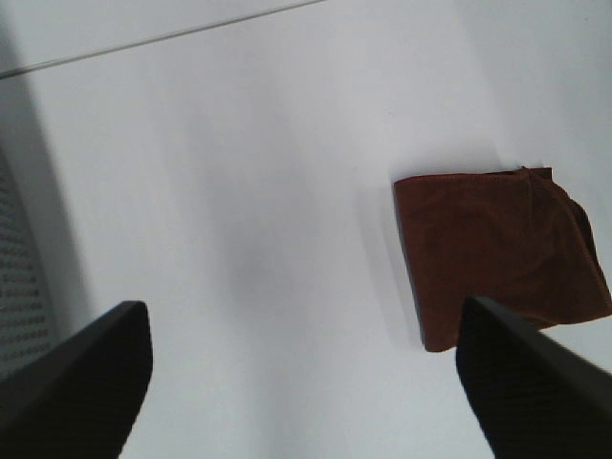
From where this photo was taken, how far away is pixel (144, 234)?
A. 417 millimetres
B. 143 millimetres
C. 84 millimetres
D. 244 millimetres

A

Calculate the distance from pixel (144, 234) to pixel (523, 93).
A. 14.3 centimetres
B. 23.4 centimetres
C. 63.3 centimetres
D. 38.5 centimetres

D

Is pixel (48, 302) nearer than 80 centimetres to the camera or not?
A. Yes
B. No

A

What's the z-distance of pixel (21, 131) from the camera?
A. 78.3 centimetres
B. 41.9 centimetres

B

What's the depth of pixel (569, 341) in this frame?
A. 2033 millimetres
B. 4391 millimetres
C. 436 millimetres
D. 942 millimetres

C

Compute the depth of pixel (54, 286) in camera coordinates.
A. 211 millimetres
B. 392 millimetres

B

